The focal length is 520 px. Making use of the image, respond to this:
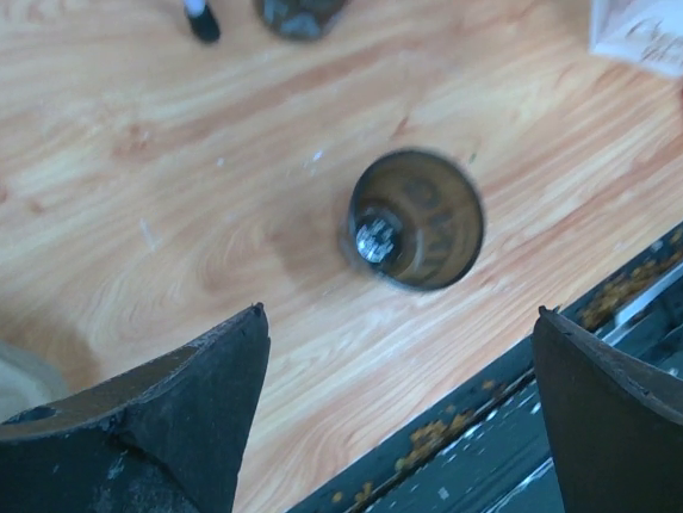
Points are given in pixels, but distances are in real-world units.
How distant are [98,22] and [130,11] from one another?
0.88 inches

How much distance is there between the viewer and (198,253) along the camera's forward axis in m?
0.37

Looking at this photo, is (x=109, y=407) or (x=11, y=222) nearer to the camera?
(x=109, y=407)

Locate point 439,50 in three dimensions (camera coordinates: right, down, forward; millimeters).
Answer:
(84, -175, 432)

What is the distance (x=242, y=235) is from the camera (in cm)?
37.7

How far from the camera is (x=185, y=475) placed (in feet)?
0.31

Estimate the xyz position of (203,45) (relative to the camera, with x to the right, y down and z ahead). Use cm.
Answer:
(-9.8, -15.2, 38.5)

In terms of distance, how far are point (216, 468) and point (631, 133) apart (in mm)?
506

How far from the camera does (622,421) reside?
84 millimetres

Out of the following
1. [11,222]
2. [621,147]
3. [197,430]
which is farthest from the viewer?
[621,147]

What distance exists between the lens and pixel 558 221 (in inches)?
17.42

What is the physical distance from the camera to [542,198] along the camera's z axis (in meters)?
0.44

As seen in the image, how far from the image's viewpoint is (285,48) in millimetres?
400

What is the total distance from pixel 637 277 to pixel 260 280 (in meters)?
0.36

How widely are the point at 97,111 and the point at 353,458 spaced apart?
29.9cm

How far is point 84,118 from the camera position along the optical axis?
1.187 feet

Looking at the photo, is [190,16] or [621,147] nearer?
[190,16]

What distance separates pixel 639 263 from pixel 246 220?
378 mm

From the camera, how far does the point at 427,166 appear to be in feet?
1.08

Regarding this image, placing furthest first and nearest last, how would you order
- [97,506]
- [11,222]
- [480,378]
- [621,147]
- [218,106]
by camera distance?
[621,147] > [480,378] > [218,106] > [11,222] > [97,506]

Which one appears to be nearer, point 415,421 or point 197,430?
point 197,430

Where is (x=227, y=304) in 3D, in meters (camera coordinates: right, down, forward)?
(-0.078, 0.034, 0.370)

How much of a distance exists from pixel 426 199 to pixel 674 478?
30.8cm
